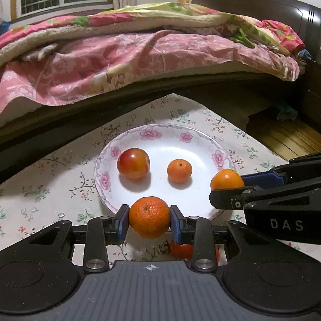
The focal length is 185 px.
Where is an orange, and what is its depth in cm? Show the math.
Position in the image: (149, 217)
Edges: (149, 196), (149, 239)
Span in the image = 239 − 196 = 43 px
Real span ≈ 3.3 cm
Distance = focal length × real span / span in the image = 185 × 3.3 / 43 = 14.2 cm
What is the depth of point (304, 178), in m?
0.121
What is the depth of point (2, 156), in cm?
22.6
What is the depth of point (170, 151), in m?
0.287
